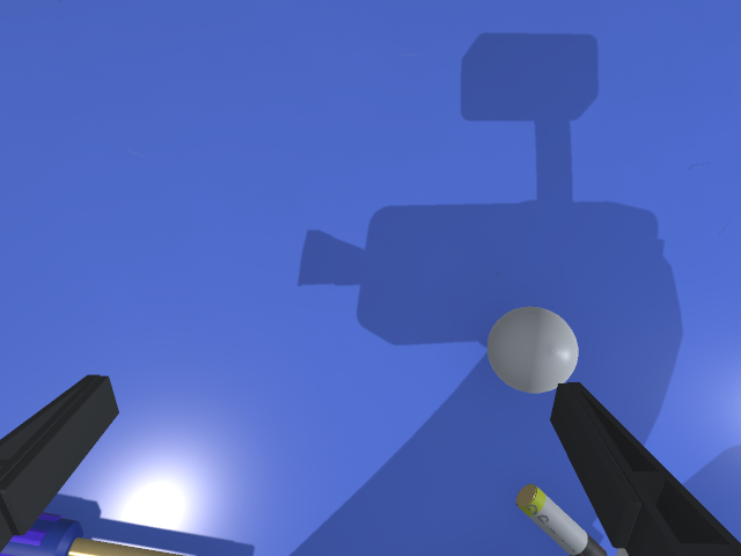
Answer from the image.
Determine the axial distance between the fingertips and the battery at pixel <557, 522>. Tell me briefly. 2.8 in.
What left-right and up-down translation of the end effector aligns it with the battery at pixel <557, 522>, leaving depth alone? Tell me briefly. Translate 4.0 in right and 5.3 in down.
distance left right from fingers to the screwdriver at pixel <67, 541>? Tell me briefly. It's 4.8 in left.
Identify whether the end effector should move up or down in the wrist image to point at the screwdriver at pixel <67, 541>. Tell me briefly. Nudge it down.
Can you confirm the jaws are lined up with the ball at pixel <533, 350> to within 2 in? no
